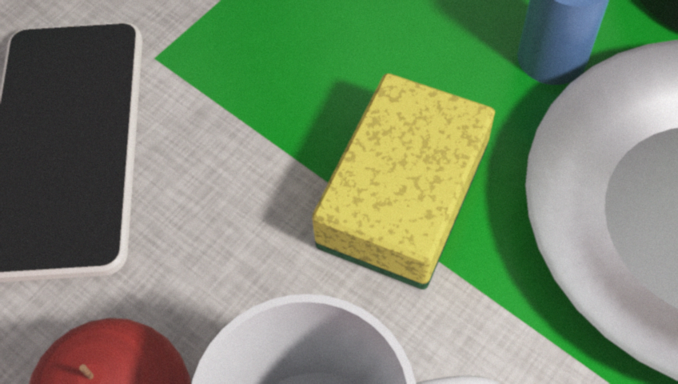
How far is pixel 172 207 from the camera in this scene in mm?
441

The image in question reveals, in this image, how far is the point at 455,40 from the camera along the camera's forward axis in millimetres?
487

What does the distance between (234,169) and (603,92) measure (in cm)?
18.9

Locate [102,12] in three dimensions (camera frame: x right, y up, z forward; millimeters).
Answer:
(-134, 102, 505)

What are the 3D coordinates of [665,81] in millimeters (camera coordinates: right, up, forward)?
(166, 56, 451)

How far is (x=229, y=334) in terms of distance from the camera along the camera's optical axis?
31.8 cm

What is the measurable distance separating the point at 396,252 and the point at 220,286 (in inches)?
3.47

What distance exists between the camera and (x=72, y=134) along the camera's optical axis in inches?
17.89

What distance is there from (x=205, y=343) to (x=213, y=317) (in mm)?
13

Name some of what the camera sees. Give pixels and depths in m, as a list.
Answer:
- sponge (403,180): 0.406 m

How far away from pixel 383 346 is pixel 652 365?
0.409 feet

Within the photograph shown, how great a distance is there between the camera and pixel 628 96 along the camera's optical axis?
0.45m

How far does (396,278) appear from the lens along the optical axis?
41.5cm

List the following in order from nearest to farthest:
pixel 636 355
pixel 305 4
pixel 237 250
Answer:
pixel 636 355 < pixel 237 250 < pixel 305 4

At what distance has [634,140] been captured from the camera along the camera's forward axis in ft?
1.46

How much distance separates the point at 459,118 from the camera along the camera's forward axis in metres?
0.42

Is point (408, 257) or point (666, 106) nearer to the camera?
point (408, 257)

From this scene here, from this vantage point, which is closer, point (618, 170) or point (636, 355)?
point (636, 355)
